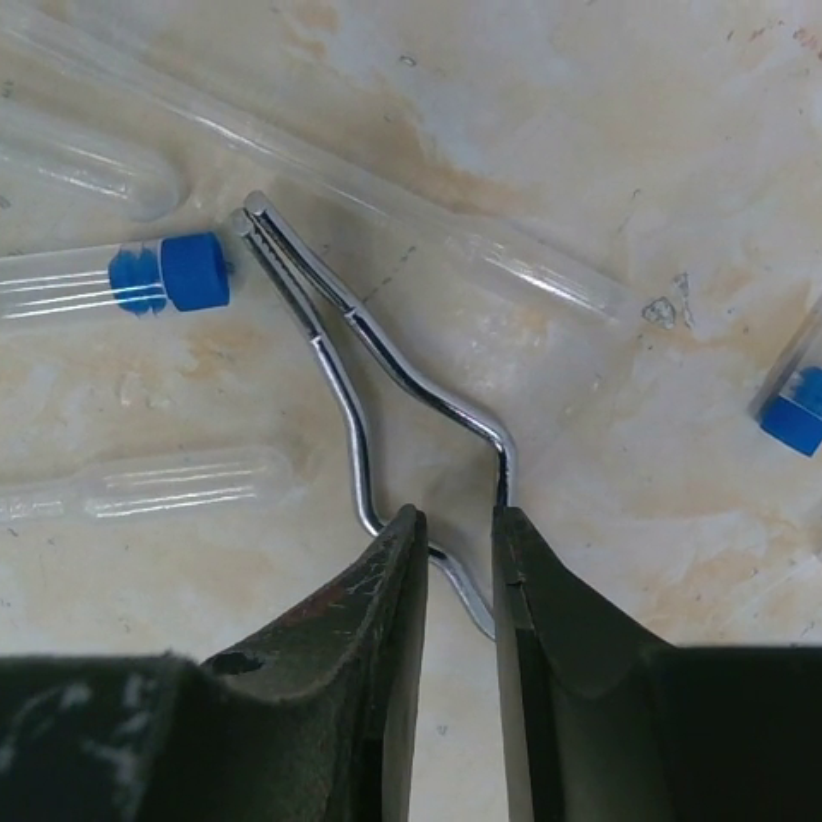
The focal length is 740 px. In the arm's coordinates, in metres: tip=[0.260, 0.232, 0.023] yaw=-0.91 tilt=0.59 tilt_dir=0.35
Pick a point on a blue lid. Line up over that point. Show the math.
Blue lid: pixel (190, 256)
Where the gripper would land: (454, 501)
Error right in the image ≈ -0.046 m
Error up in the image ≈ 0.053 m
Image right, in the arm's axes = (cos(yaw), sin(yaw)) = (cos(-0.91), sin(-0.91)) = (0.614, -0.790)
Image up, in the arm's axes = (-sin(yaw), cos(yaw)) = (0.790, 0.614)
Move = error right × image right + error up × image up = -0.046 × (0.614, -0.790) + 0.053 × (0.790, 0.614) = (0.014, 0.069) m
Target = tip + move = (0.260, 0.232) + (0.014, 0.069) = (0.274, 0.301) m
Distance to move = √(0.014² + 0.069²) = 0.070 m
Lined up before moving (within 0.02 m)? 0.070 ≥ 0.02, so no
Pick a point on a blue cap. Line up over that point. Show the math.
Blue cap: pixel (797, 423)
Where the gripper would land: (454, 501)
Error right in the image ≈ 0.070 m
Error up in the image ≈ 0.017 m
Image right, in the arm's axes = (cos(yaw), sin(yaw)) = (cos(-0.91), sin(-0.91)) = (0.614, -0.790)
Image up, in the arm's axes = (-sin(yaw), cos(yaw)) = (0.790, 0.614)
Move = error right × image right + error up × image up = 0.070 × (0.614, -0.790) + 0.017 × (0.790, 0.614) = (0.056, -0.045) m
Target = tip + move = (0.260, 0.232) + (0.056, -0.045) = (0.316, 0.187) m
Distance to move = √(0.056² + (-0.045)²) = 0.072 m
Lined up before moving (within 0.02 m)? 0.072 ≥ 0.02, so no
